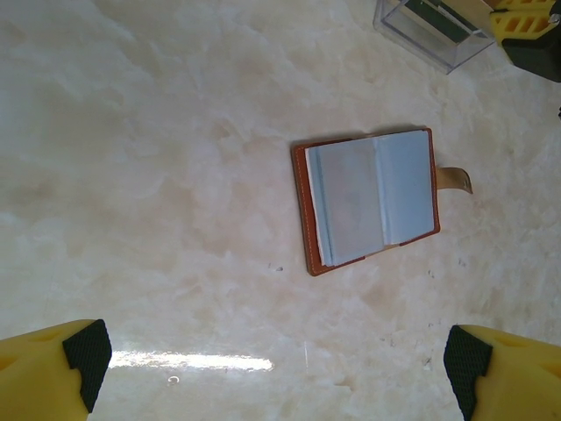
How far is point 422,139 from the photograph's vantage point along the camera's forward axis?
1.039 ft

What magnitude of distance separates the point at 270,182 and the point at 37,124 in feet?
0.479

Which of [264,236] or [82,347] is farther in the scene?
[264,236]

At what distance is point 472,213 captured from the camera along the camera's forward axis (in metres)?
0.380

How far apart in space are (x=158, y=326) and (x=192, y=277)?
3.7 cm

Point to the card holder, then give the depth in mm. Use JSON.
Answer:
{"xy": [368, 200], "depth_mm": 287}

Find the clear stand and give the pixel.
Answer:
(434, 31)

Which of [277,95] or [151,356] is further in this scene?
[277,95]

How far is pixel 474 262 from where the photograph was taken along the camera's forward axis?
1.271 feet

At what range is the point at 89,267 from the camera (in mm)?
201

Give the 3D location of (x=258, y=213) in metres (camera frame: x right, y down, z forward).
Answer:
(-0.012, 0.000, 0.252)

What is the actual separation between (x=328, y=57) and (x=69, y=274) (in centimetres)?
23.9

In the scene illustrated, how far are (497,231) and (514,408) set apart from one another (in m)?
0.401

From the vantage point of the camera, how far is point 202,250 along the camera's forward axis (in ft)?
0.766

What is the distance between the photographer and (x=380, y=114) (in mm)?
305

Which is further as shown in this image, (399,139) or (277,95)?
(399,139)

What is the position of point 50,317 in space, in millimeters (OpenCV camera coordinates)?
(-127, 58, 192)

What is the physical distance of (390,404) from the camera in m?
0.333

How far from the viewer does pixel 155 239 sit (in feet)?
0.715
